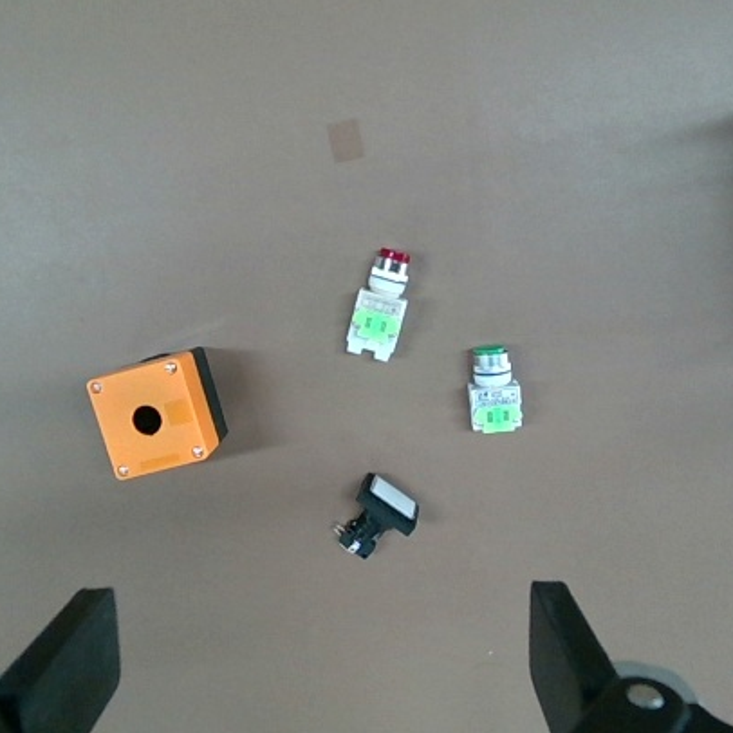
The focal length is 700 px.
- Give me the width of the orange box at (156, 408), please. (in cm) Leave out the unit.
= 8.5
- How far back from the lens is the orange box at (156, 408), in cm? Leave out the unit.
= 51.6
